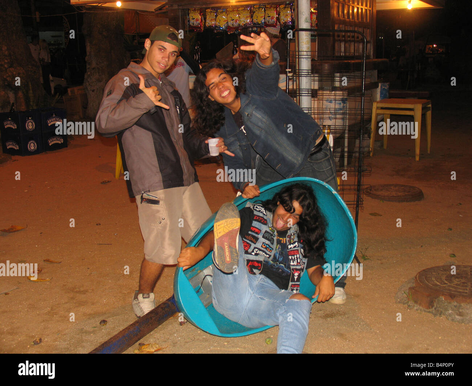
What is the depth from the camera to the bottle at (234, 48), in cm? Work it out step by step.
Edges: (233, 40), (233, 58)
Actual size across the line of sight ≈ 37.8 cm
Apparent size = 58 − 40 = 18 px
Focal length ≈ 440 px
Distance from the camera = focal length × actual size / apparent size = 440 × 37.8 / 18 = 924.0 cm
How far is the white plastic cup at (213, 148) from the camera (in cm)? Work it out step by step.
Edges: (213, 138), (214, 156)
Actual size across the line of sight ≈ 12.8 cm
Apparent size = √((214 − 213)² + (156 − 138)²) = 18 px
Distance from the camera = focal length × actual size / apparent size = 440 × 12.8 / 18 = 312.9 cm
